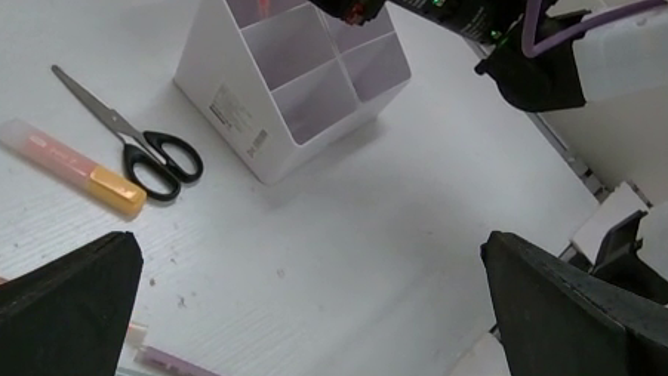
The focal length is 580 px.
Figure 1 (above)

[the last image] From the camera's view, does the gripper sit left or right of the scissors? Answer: right
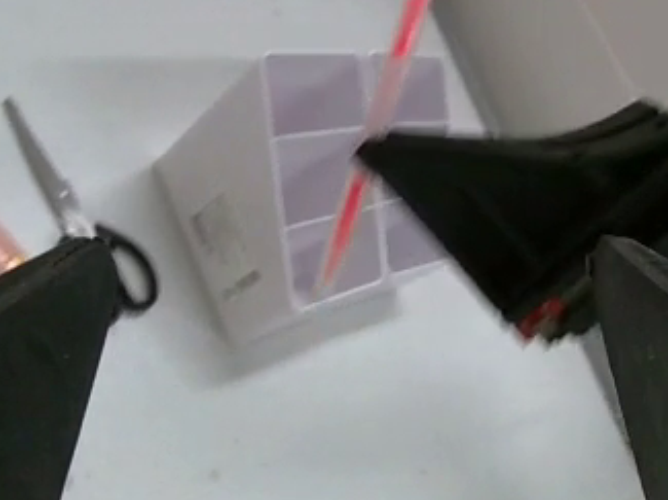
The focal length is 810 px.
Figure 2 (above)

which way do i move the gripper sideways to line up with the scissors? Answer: left
